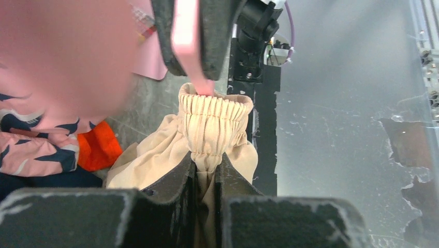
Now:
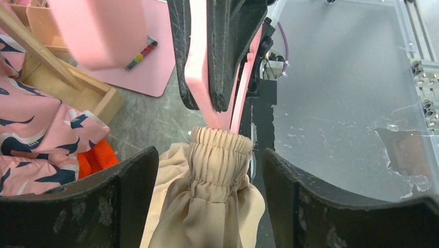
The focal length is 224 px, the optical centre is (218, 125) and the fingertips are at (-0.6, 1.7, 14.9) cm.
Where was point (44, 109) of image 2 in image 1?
[42, 85]
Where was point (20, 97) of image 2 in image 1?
[18, 72]
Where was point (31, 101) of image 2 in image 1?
[29, 76]
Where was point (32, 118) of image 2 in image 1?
[30, 94]
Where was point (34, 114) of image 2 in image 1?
[32, 91]
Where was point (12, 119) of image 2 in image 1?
[10, 93]
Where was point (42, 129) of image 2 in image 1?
[41, 107]
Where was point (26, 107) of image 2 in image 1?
[24, 82]
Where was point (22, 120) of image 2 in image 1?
[20, 96]
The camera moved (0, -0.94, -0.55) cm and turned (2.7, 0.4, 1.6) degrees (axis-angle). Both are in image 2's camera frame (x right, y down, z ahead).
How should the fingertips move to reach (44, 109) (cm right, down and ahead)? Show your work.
Same point in image 1: (42, 85)
Lens distortion: small
Corrected for the turn = (42, 85) rotated by (-2.7, -0.4, -1.6) degrees = (40, 101)
Disparity in y = 101 − 109 = -8 px, too small to triangulate
Estimated depth ≈ 28.4 cm
Right of the camera ≈ -22.5 cm
Down from the camera ≈ -2.1 cm
From the fingertips = (right, down, depth) − fingertips = (-22.5, -2.1, 28.4) − (-0.6, 1.7, 14.9) = (-21.9, -3.8, 13.5) cm
Between the fingers? no
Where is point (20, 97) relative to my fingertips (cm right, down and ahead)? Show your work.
Same point in image 1: (18, 72)
Lens distortion: small
Corrected for the turn = (18, 72) rotated by (-2.7, -0.4, -1.6) degrees = (16, 88)
Disparity in y = 88 − 97 = -9 px, too small to triangulate
Estimated depth ≈ 25.3 cm
Right of the camera ≈ -22.7 cm
Down from the camera ≈ -3.2 cm
From the fingertips = (right, down, depth) − fingertips = (-22.7, -3.2, 25.3) − (-0.6, 1.7, 14.9) = (-22.1, -4.9, 10.4) cm
Between the fingers? no
